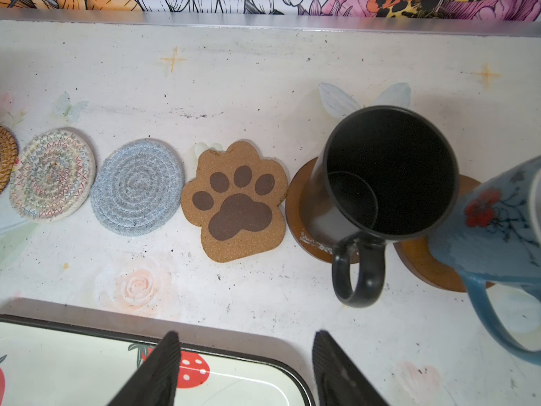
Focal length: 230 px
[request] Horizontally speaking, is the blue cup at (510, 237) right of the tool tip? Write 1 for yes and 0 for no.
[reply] 1
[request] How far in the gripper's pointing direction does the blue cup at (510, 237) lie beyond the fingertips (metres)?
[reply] 0.05 metres
